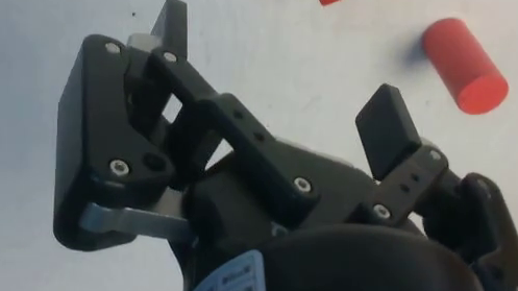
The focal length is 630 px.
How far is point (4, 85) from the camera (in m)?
0.41
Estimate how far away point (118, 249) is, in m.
0.53
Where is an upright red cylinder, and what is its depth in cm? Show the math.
Pixel: (464, 66)
Opposite edges: (436, 22), (492, 110)
Size in the image = sqrt((492 - 436)^2 + (110 - 22)^2) = 104 px
True size ≈ 6.7 cm
Distance from the camera = focal length * true size / size in the image = 630 * 6.7 / 104 = 40.6 cm
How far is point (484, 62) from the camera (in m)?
0.37
